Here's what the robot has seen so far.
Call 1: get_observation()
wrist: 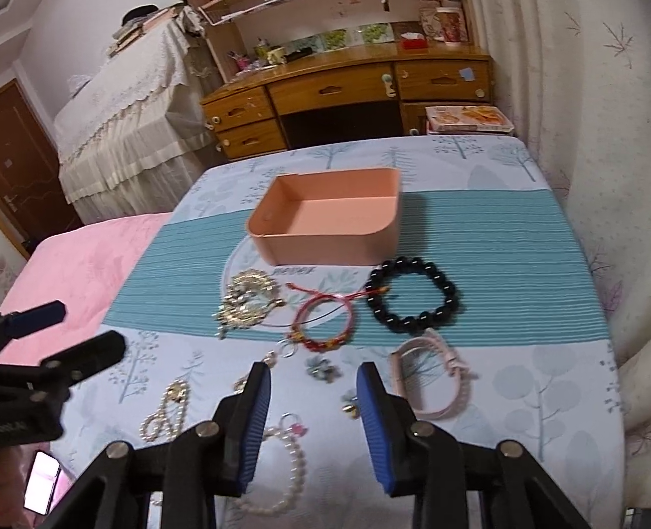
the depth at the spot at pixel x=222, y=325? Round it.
around 33 cm
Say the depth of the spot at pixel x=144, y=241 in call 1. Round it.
around 79 cm
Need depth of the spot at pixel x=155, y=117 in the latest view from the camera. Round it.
around 117 cm
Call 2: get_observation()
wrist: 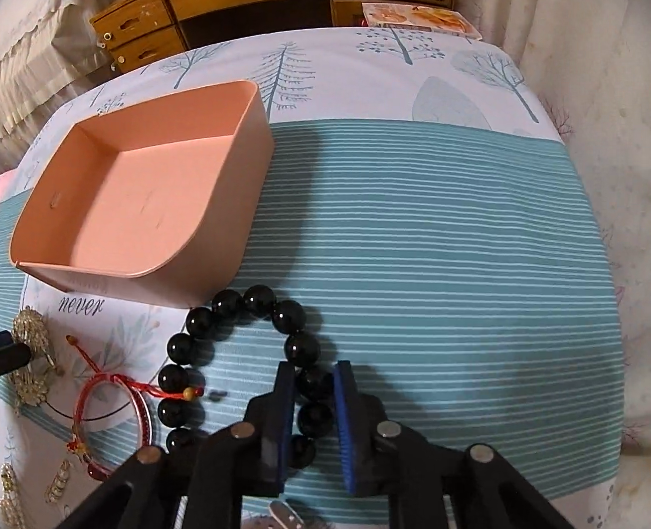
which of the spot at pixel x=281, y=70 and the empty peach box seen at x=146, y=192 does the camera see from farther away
the spot at pixel x=281, y=70
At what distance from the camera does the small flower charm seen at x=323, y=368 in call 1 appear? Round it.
around 26 cm
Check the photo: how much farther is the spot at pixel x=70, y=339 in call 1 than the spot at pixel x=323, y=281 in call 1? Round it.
around 28 cm
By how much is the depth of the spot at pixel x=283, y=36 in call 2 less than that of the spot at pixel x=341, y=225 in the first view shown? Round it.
12 cm
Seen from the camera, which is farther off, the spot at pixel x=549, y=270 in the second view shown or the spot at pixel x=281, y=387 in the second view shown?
the spot at pixel x=549, y=270 in the second view shown
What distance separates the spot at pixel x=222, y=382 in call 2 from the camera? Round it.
around 13 cm
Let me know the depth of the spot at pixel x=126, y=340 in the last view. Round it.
around 14 cm
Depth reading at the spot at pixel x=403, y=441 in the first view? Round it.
around 7 cm
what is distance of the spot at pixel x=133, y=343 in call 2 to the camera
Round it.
around 14 cm
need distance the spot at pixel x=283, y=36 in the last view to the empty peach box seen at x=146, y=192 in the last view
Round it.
around 24 cm
